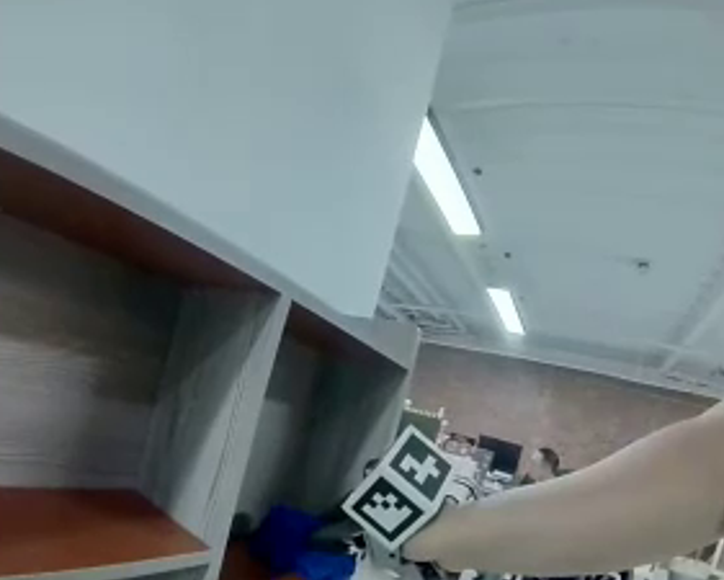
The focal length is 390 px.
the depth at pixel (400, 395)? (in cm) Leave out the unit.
48.8

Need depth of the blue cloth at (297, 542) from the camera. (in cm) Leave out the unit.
37.1

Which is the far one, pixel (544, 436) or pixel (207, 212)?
pixel (544, 436)

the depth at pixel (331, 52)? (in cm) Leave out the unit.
53.8

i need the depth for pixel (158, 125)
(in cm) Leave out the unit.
33.4

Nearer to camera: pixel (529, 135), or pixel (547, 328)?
pixel (529, 135)

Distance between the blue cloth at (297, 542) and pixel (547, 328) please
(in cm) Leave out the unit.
506.8

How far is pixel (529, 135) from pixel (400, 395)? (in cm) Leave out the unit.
229.4

